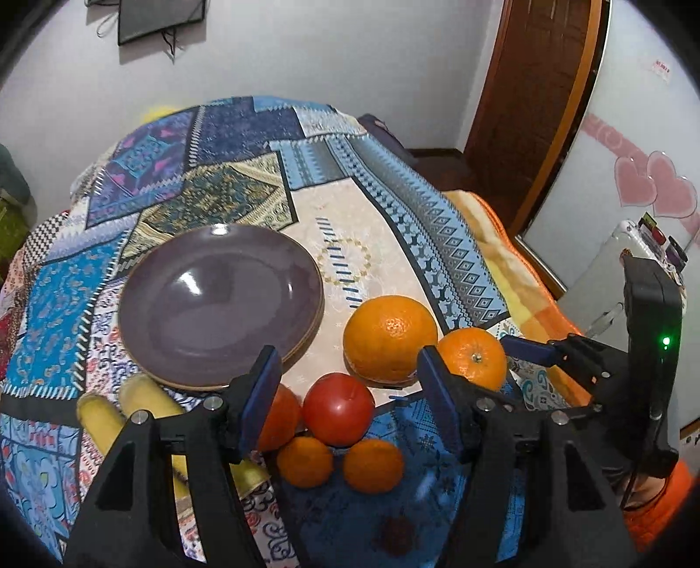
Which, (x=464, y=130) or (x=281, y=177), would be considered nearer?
(x=281, y=177)

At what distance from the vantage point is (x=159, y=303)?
202 millimetres

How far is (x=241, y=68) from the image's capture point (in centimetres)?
88.8

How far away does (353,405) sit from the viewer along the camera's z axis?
0.149 metres

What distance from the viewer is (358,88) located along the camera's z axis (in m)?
1.269

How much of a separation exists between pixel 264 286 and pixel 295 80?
134.7 cm

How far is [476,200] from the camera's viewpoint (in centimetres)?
29.8

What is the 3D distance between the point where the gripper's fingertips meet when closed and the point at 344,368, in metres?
0.073

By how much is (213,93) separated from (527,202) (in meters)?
1.585

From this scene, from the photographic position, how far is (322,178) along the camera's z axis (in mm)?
378

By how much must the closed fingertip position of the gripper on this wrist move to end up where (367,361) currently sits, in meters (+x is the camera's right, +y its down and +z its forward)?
(0.011, 0.017, 0.040)

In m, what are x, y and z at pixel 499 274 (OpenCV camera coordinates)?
(0.165, -0.008, 0.266)

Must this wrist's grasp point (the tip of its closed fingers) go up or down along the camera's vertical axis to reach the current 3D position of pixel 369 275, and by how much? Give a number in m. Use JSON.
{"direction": "up", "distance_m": 0.040}

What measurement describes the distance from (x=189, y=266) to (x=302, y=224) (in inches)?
5.42

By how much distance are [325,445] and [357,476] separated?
0.030m

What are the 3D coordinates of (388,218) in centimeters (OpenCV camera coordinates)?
(4.1, -7.0, 28.9)

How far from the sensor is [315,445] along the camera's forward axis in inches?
5.46

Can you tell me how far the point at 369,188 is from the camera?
1.153 ft

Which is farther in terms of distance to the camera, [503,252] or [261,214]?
[261,214]

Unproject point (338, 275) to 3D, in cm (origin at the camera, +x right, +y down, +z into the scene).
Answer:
(-1.2, -0.6, 25.9)

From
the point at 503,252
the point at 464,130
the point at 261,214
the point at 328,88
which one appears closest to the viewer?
the point at 503,252

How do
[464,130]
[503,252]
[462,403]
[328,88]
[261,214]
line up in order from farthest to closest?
[464,130]
[328,88]
[261,214]
[503,252]
[462,403]

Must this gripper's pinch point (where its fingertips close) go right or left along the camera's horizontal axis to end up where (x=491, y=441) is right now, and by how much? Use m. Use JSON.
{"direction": "right", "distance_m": 0.038}

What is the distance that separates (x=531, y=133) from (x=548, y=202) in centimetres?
81.9

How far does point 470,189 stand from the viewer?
69.15 inches

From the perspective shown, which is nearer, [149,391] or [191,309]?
[149,391]

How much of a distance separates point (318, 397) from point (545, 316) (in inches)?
10.22
